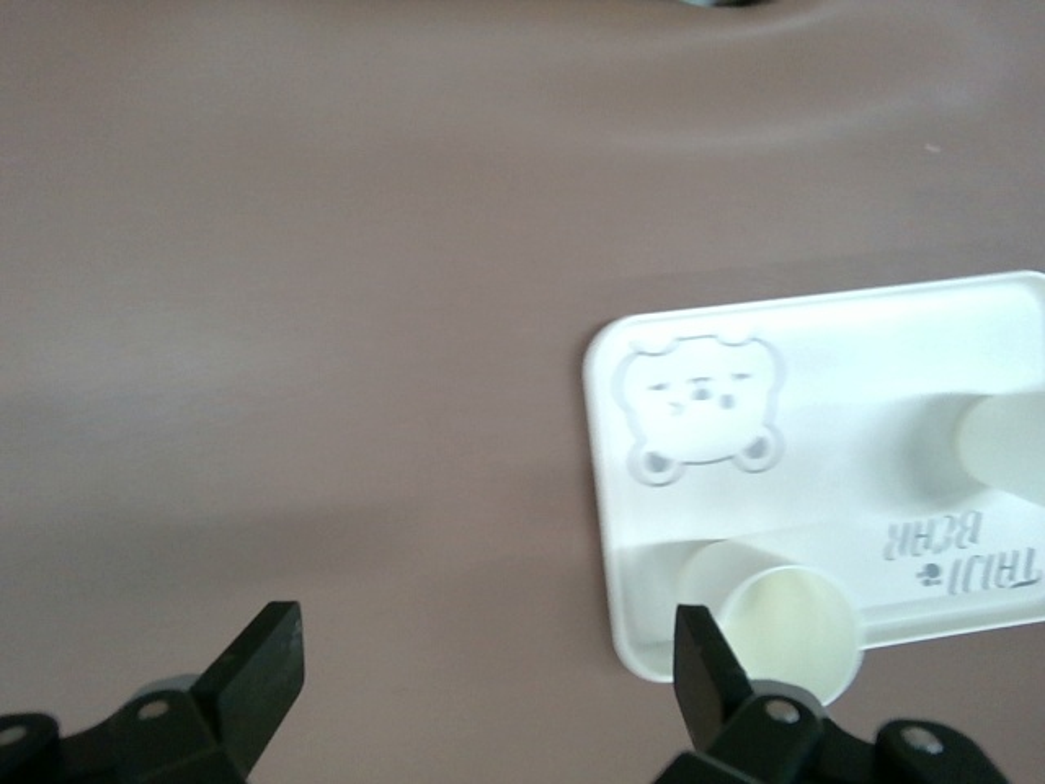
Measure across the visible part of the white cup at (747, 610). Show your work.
Real size ≈ 10.2 cm
Edge pixels: (680, 586), (861, 651)
Size in the image = √((861 − 680)² + (651 − 586)²) = 192 px
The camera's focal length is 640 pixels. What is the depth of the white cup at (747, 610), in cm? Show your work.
Depth = focal length × real size ÷ size in the image = 640 × 10.2 ÷ 192 = 34.0 cm
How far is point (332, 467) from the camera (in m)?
0.369
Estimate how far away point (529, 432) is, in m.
0.377
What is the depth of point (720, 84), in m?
0.376
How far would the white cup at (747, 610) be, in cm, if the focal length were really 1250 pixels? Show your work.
Depth = focal length × real size ÷ size in the image = 1250 × 10.2 ÷ 192 = 66.4 cm
